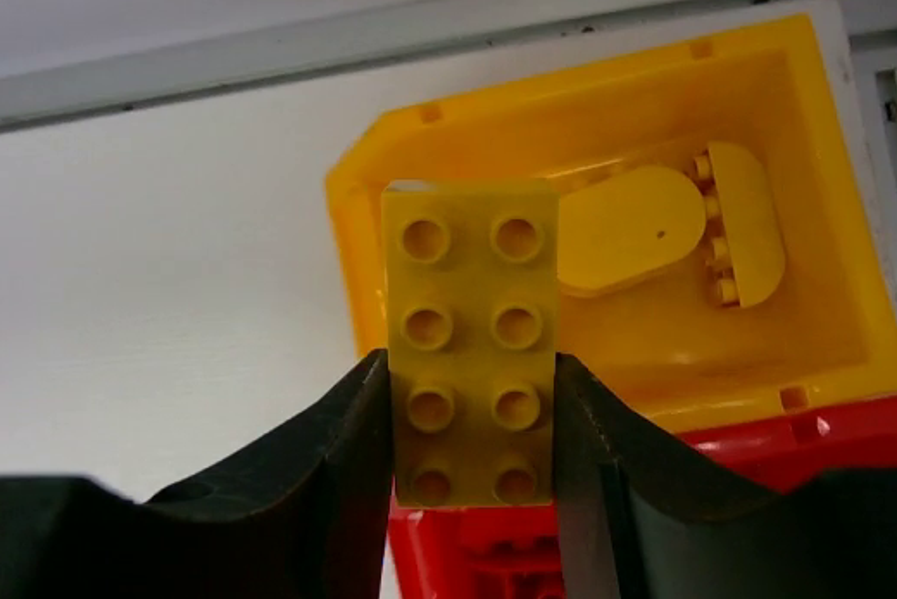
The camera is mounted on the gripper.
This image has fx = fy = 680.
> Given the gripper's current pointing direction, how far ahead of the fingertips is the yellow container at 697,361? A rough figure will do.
7 centimetres.
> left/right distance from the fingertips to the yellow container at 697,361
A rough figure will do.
Right by 9 centimetres.
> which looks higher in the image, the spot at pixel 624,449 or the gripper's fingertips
The gripper's fingertips.
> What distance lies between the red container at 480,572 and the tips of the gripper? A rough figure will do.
13 centimetres.
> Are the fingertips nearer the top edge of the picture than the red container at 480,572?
Yes.
